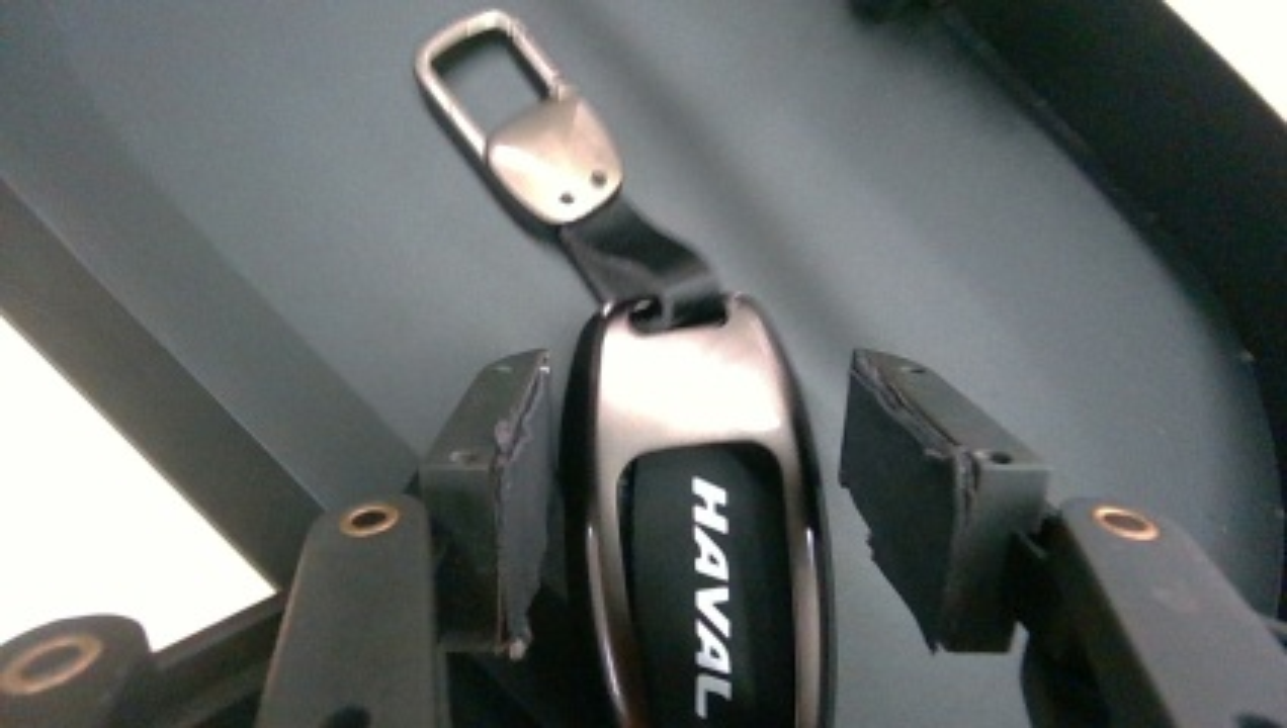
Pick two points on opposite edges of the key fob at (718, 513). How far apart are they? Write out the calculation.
True size ≈ 3.4 cm
Opposite edges: (569, 524), (820, 506)
Size in pixels = √((820 - 569)² + (524 - 506)²) = 252 px
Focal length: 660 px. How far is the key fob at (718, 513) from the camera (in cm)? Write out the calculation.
Distance = focal length × true size / size in pixels = 660 × 3.4 / 252 = 8.9 cm
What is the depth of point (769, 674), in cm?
8.5
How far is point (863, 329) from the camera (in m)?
0.123
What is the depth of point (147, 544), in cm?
10.6
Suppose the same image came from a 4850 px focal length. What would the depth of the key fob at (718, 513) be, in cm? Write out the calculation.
Distance = focal length × true size / size in pixels = 4850 × 3.4 / 252 = 65.4 cm
